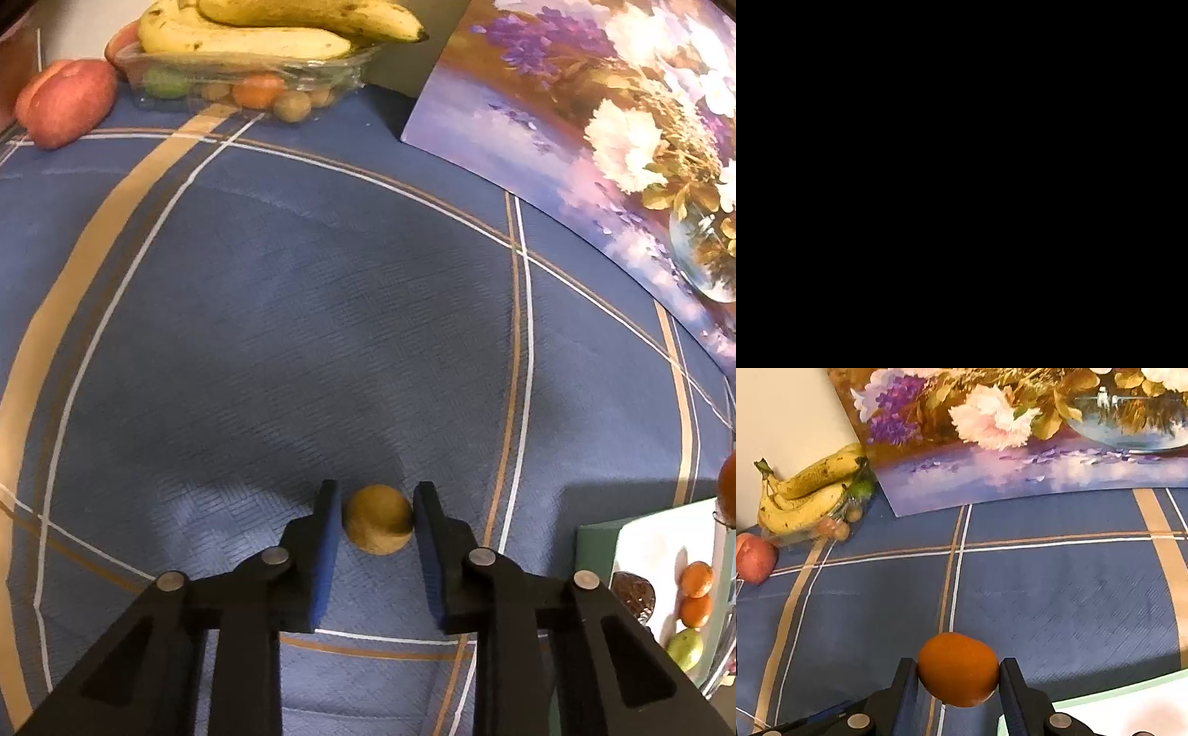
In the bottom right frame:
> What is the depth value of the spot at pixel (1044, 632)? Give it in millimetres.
219 millimeters.
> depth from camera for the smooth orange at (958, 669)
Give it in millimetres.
105 millimeters.
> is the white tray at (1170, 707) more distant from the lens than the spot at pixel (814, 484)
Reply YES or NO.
NO.
